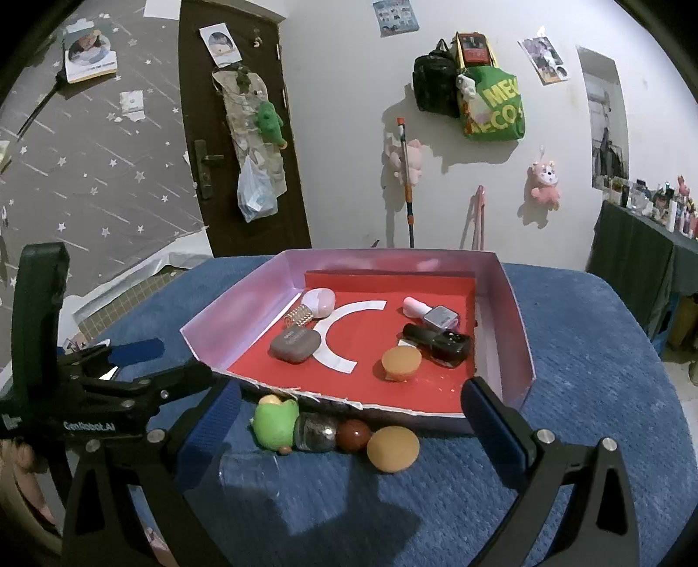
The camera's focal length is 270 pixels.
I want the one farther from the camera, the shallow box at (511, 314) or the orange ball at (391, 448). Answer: the shallow box
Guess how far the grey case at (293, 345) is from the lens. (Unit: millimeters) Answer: Depth: 283 millimeters.
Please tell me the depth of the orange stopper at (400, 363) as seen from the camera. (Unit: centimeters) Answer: Roughly 24.0 centimeters from the viewpoint.
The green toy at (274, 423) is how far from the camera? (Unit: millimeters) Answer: The camera is 186 millimeters from the green toy at (274, 423).
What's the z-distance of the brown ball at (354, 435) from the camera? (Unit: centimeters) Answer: It's roughly 18.0 centimeters from the lens.
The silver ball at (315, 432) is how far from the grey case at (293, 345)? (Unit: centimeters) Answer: Best guess: 11.7 centimeters.
